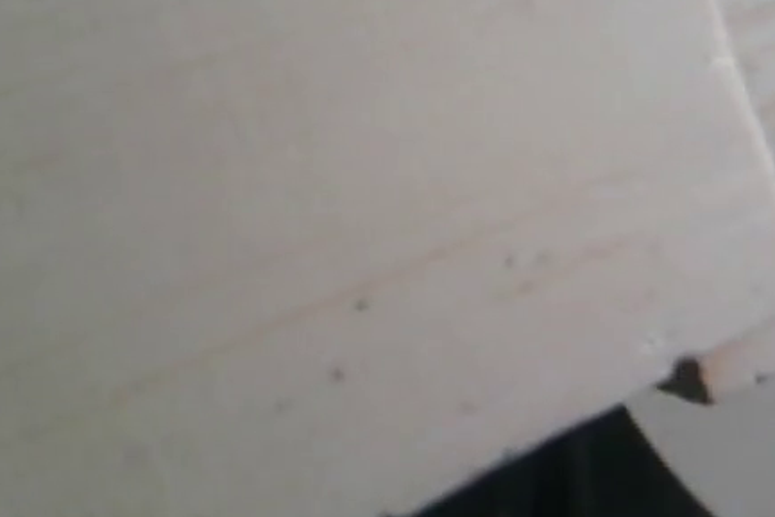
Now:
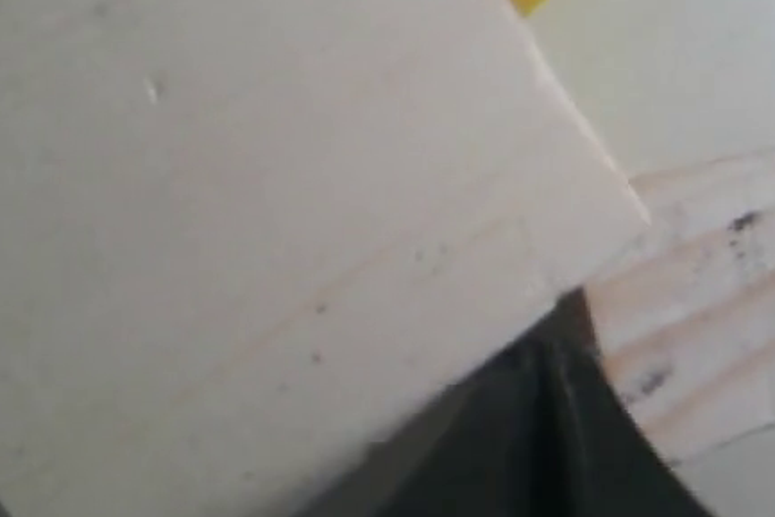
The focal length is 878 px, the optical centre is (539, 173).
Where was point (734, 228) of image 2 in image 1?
out of view
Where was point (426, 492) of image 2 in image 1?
on the gripper
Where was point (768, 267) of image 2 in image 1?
out of view
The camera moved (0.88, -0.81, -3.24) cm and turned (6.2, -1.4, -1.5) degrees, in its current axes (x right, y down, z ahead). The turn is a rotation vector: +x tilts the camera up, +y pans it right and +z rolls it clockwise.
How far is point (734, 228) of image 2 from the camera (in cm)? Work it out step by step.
In image 1: out of view, so can't triangulate
Depth by eye: about 16.5 cm
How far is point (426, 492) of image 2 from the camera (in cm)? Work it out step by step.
In image 1: it moves with the camera, so can't triangulate
Depth by eye: about 7.9 cm
